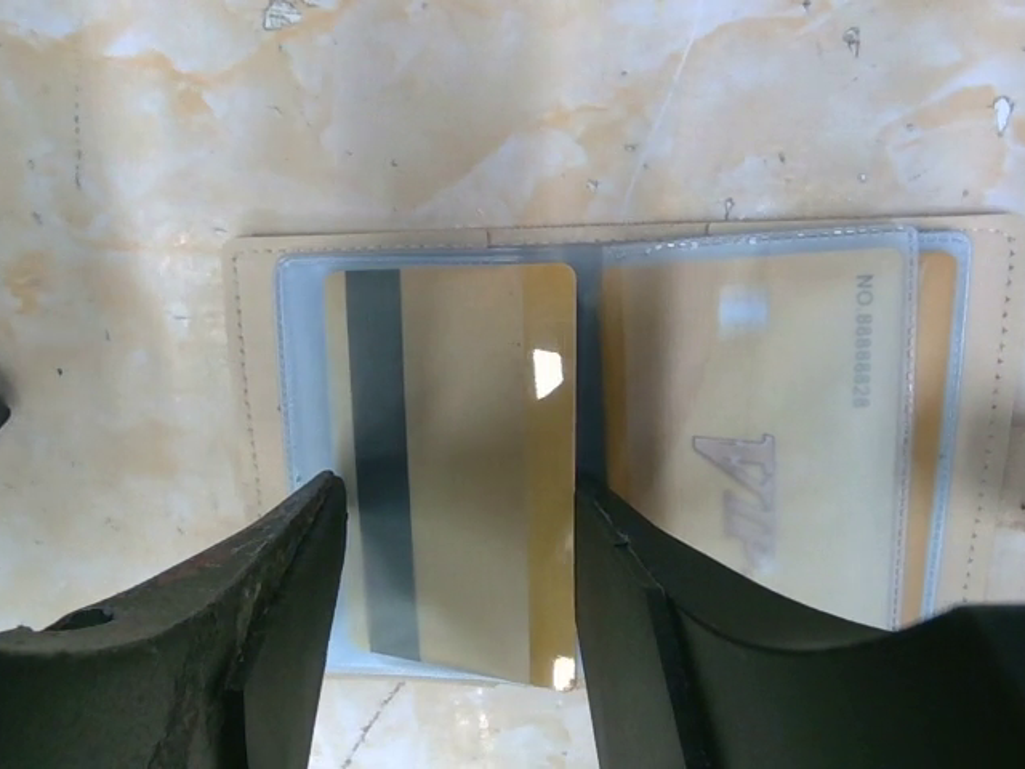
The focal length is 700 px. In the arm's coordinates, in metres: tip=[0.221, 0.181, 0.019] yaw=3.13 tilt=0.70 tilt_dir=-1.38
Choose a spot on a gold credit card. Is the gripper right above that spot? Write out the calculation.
Gold credit card: pixel (756, 343)
Spot straight below the gripper: (457, 484)
Gap right in the image ≈ 0.060 m
Gap up in the image ≈ 0.032 m
Image right, in the arm's axes = (cos(yaw), sin(yaw)) = (cos(3.13), sin(3.13)) = (-1.000, 0.012)
Image up, in the arm's axes = (-sin(yaw), cos(yaw)) = (-0.012, -1.000)
Move = gap right · image right + gap up · image up = 0.060 · (-1.000, 0.012) + 0.032 · (-0.012, -1.000) = (-0.060, -0.031) m
Goal = tip + move = (0.221, 0.181) + (-0.060, -0.031) = (0.161, 0.150) m
Length of the move = √((-0.060)² + (-0.031)²) = 0.068 m
Lined up (within 0.02 m)? 0.068 ≥ 0.02, so no
